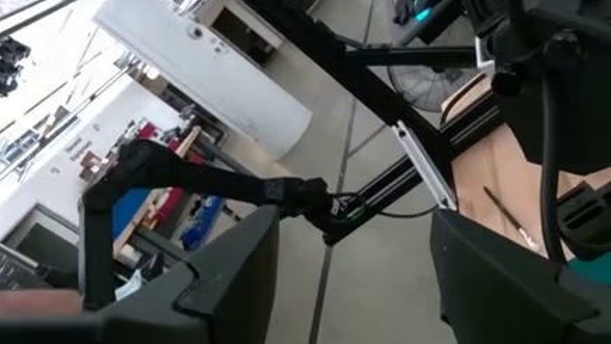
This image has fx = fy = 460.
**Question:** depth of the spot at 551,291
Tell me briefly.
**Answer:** Looks like 6.5 centimetres.

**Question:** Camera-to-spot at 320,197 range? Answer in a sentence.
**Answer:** The depth is 83.1 centimetres.

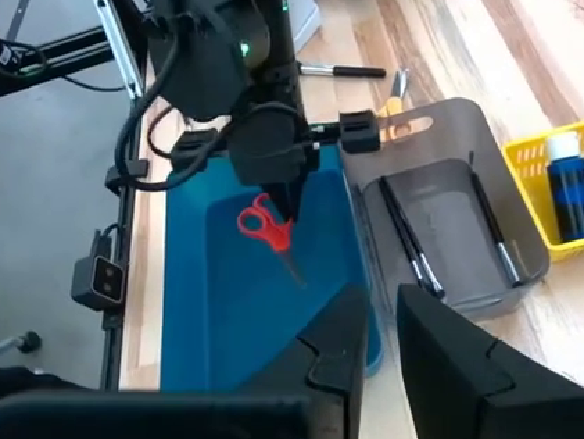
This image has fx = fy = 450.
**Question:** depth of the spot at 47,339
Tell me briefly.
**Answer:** Looks like 162.8 centimetres.

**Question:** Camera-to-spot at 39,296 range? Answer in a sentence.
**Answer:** The depth is 174.3 centimetres.

